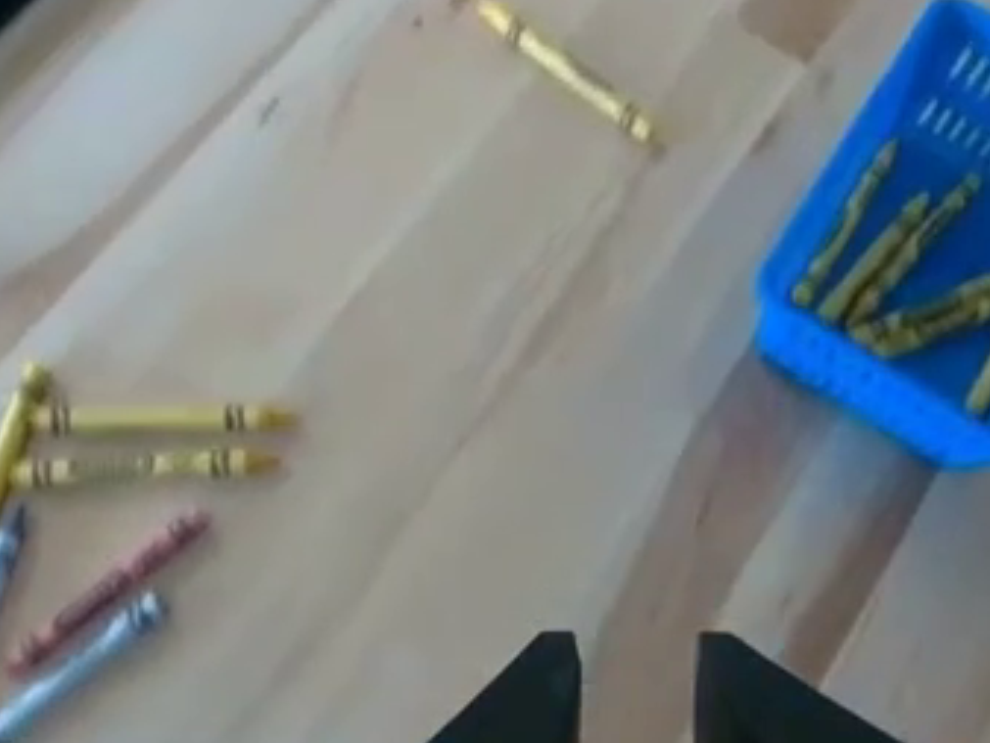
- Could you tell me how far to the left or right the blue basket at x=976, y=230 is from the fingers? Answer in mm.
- 162 mm to the right to line up with the blue basket at x=976, y=230.
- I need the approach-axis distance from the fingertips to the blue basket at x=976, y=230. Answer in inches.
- Close to 12 in.
